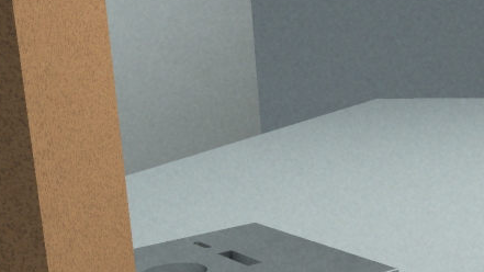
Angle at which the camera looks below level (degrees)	8°
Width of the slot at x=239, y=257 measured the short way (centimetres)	1.0 cm
